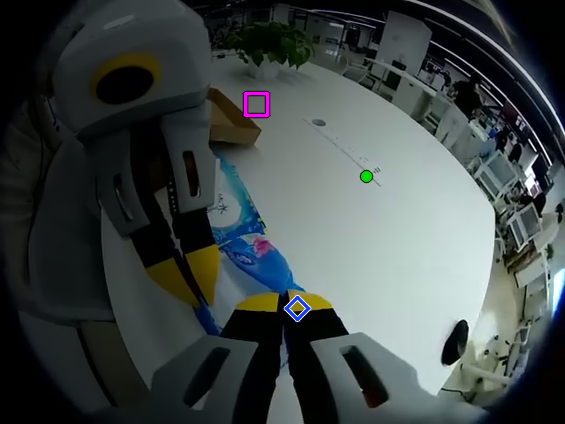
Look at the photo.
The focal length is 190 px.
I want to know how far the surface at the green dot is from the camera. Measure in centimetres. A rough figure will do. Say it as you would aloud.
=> Thirty-eight centimetres
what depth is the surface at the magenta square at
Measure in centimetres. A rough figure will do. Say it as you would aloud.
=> Fifty-one centimetres
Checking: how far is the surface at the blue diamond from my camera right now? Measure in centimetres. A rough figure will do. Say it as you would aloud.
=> Eight centimetres
